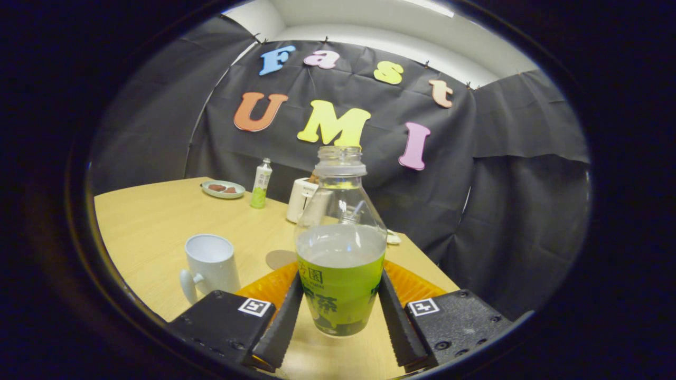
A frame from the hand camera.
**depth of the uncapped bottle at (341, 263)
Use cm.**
~8.8 cm

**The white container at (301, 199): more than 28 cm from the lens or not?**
yep

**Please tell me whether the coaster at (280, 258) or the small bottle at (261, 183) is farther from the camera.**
the small bottle

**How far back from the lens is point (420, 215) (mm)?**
~891 mm

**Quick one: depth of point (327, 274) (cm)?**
~8.9 cm

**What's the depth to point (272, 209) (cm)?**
~65.7 cm

